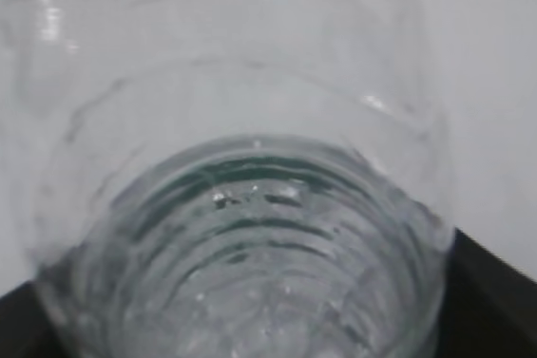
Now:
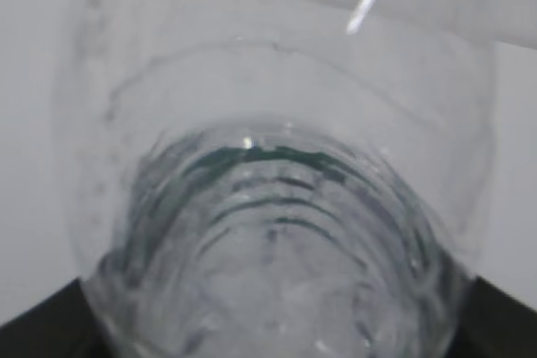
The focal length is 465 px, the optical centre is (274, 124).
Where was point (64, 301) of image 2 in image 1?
on the gripper
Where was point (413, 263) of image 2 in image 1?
on the gripper
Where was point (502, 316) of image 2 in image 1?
on the gripper
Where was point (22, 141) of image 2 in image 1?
out of view
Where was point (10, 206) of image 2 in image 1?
out of view
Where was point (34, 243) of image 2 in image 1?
out of view
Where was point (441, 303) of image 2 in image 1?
on the gripper
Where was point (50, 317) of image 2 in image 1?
on the gripper
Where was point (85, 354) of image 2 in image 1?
on the gripper
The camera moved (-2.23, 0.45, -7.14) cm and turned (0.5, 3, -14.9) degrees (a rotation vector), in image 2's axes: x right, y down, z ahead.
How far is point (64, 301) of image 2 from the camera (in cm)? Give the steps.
Match in image 1: it moves with the camera, so can't triangulate
Depth by eye ≈ 7.7 cm
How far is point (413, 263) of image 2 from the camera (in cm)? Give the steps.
Match in image 1: it moves with the camera, so can't triangulate
Depth by eye ≈ 9.1 cm
